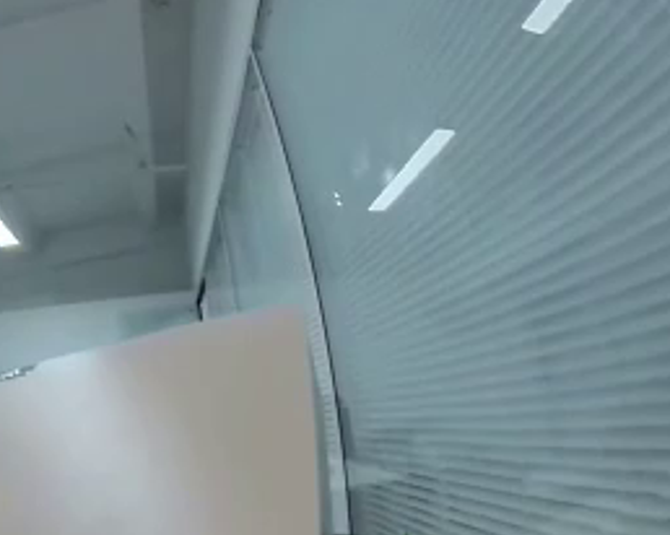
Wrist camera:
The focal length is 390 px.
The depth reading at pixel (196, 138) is 2.89 meters.
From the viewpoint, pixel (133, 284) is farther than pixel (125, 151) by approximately 0.85 meters.
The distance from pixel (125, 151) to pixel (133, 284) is 1.58 meters.
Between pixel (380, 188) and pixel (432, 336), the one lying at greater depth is pixel (380, 188).
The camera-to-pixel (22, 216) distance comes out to 3.33 meters.
